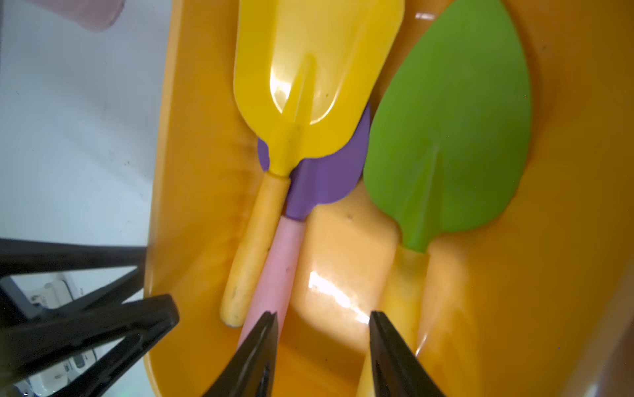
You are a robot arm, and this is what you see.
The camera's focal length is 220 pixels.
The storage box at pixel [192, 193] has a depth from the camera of 4.7 in.
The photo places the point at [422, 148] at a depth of 4.4 in.
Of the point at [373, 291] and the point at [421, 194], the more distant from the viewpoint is the point at [373, 291].
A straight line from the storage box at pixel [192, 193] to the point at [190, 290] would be 2.1 in long.
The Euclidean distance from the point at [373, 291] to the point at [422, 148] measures 3.3 in.
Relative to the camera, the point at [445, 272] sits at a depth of 4.9 in.
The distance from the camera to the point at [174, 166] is 4.3 in.
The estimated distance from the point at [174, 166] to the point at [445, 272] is 6.0 in.
